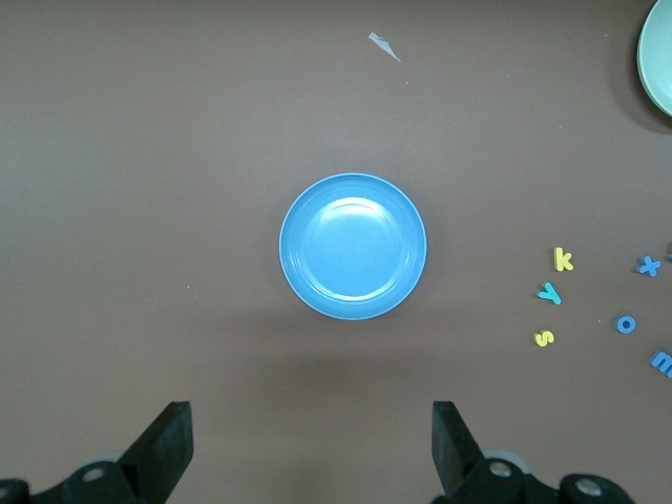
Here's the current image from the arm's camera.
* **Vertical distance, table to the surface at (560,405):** 0.0cm
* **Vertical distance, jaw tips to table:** 41.0cm
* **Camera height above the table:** 56.8cm
